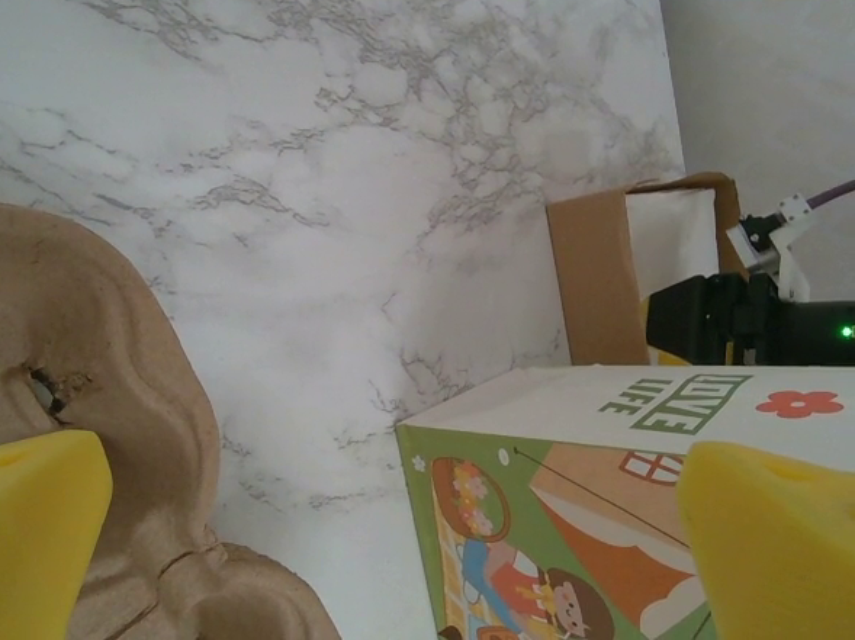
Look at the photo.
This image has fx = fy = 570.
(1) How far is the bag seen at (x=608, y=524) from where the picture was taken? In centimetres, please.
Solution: The camera is 20.6cm from the bag seen at (x=608, y=524).
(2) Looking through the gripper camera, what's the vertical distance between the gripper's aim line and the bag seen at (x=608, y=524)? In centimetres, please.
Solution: Move 10.4cm down.
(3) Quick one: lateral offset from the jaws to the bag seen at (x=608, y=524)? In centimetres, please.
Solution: Looks like 7.8cm to the right.
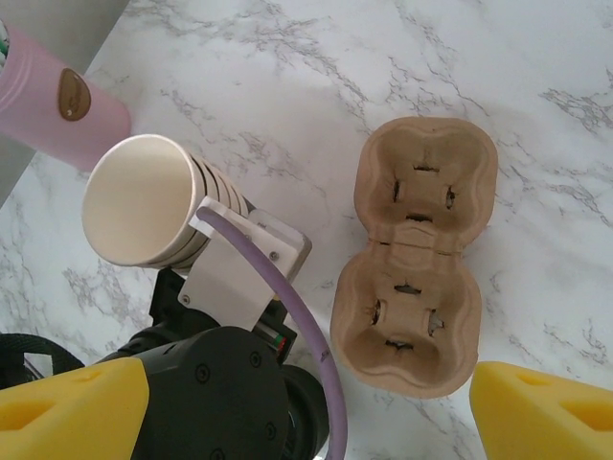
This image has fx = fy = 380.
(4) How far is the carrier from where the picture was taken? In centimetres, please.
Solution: The camera is 28.7cm from the carrier.
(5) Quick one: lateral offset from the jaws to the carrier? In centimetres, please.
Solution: Looks like 7.8cm to the right.
